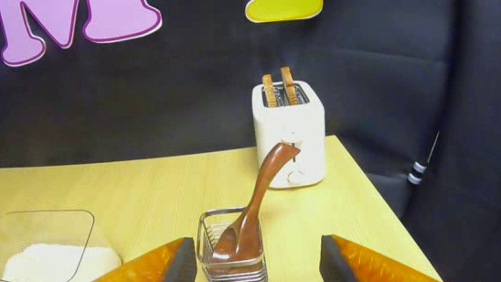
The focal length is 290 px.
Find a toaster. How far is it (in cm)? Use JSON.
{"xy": [288, 131], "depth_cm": 48.1}
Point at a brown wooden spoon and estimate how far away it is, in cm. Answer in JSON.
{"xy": [256, 200], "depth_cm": 33.8}
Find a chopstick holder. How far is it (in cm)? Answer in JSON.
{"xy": [231, 270], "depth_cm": 29.5}
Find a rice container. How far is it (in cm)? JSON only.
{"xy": [42, 252], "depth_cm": 36.9}
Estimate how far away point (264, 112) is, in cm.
49.8
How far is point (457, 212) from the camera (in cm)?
51.9
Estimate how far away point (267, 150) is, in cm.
49.8
